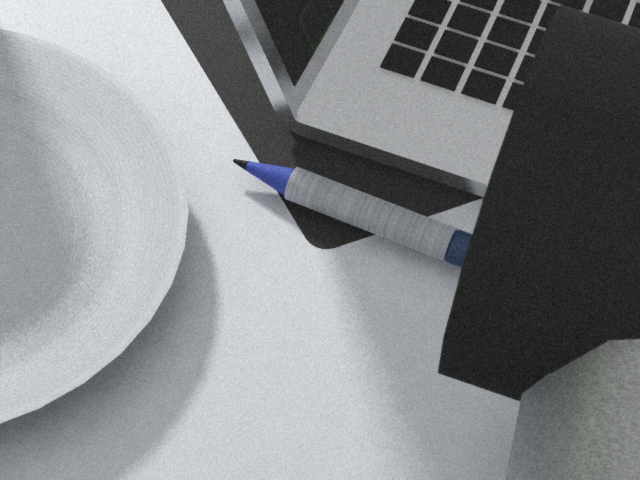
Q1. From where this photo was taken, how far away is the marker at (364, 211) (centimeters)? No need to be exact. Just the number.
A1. 64

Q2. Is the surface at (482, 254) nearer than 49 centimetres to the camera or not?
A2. Yes

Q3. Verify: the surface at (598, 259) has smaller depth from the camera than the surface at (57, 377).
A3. Yes

